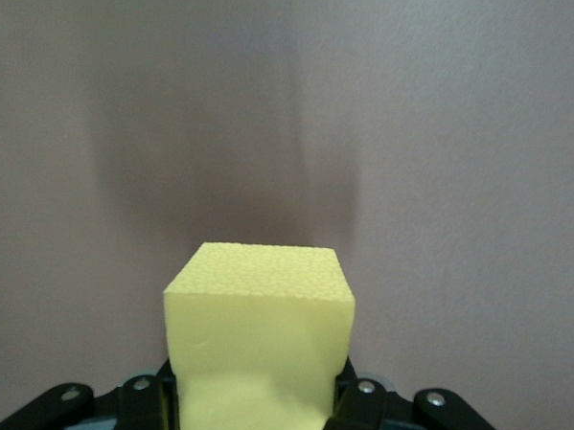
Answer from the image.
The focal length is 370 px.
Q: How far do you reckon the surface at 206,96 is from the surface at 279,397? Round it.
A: 6 inches
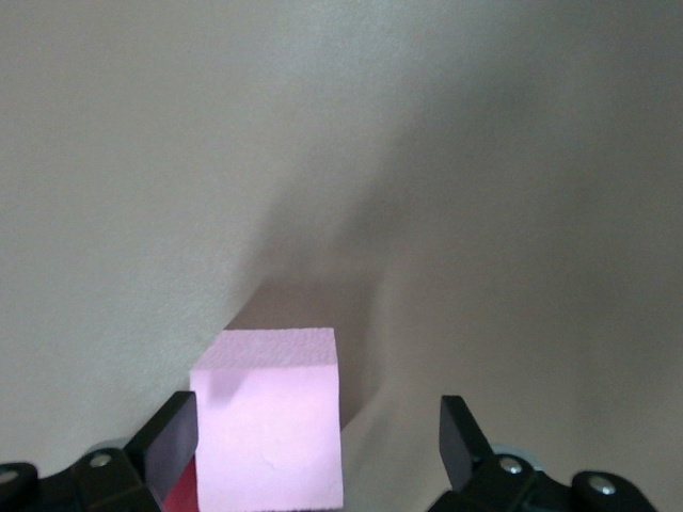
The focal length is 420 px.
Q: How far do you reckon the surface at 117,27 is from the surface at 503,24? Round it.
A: 8 inches
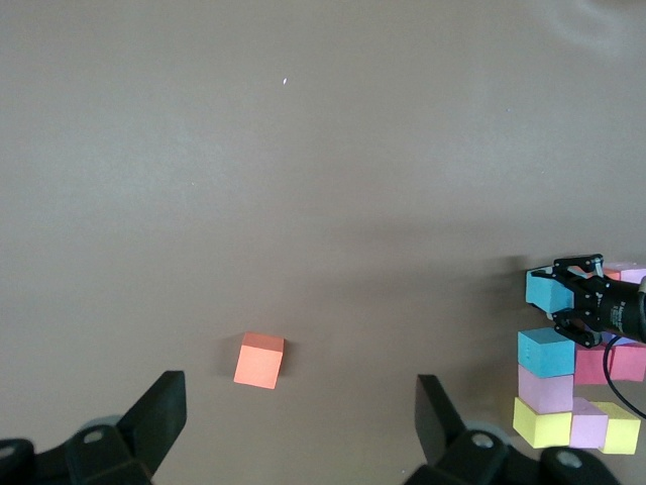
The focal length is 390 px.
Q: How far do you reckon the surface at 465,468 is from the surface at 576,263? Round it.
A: 24 inches
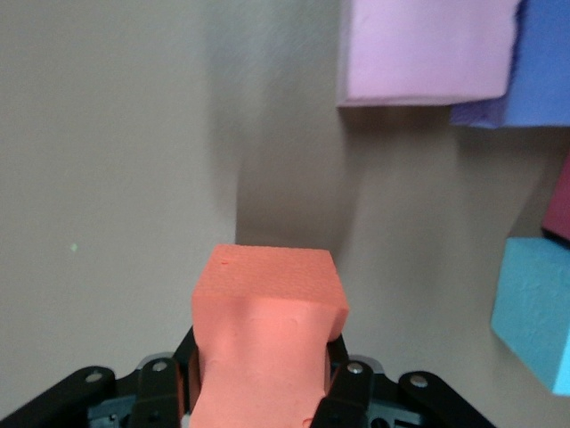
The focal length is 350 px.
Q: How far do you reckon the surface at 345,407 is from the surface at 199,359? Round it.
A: 3 inches
